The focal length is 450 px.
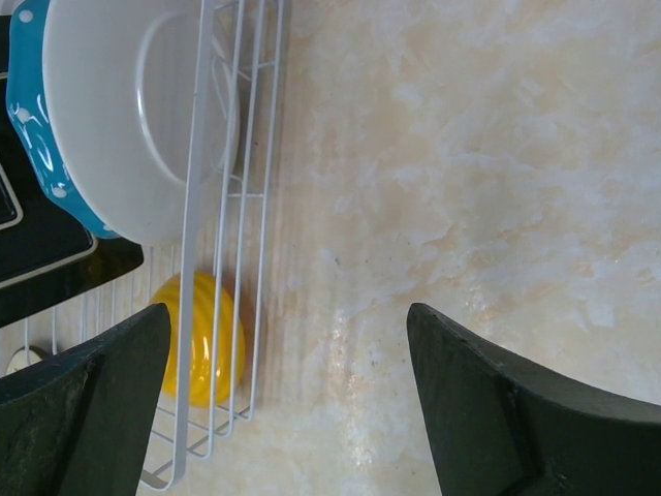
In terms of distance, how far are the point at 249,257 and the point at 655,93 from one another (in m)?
0.309

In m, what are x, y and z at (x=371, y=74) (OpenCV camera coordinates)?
(0.031, -0.132, 0.345)

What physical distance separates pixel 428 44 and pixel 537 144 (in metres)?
0.106

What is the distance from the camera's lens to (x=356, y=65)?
0.351 m

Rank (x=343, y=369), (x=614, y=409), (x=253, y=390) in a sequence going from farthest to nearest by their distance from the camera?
(x=253, y=390)
(x=343, y=369)
(x=614, y=409)

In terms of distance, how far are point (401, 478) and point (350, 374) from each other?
8.2 cm

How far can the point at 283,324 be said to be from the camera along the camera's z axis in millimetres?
386

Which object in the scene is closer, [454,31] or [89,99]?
[89,99]

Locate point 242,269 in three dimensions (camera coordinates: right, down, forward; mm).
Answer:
(-83, 20, 411)

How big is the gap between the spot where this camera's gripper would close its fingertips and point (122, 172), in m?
0.172

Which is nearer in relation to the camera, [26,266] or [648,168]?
[648,168]

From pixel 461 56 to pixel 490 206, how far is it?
0.105 m

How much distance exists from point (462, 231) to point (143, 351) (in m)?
0.240

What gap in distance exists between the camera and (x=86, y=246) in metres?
0.345

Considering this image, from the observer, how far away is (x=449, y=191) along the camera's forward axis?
1.026ft

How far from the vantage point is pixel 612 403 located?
75mm

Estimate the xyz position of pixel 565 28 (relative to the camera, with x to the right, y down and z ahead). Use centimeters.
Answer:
(14.1, -13.2, 27.8)

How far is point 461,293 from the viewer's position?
0.308 m

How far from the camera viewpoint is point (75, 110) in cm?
23.6

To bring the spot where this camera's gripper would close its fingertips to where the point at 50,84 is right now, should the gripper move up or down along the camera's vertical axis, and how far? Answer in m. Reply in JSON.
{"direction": "up", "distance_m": 0.108}

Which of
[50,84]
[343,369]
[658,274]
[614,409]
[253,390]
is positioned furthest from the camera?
[253,390]

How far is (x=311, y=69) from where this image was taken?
374mm

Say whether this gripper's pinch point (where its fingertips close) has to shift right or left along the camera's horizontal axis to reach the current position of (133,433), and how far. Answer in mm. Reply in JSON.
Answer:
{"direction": "left", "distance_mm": 36}

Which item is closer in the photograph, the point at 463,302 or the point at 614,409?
the point at 614,409

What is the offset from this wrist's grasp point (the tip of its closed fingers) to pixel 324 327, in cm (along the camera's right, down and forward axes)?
(0.9, 4.3, 21.5)

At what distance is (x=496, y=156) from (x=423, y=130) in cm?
5.4

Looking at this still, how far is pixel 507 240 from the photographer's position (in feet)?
0.962
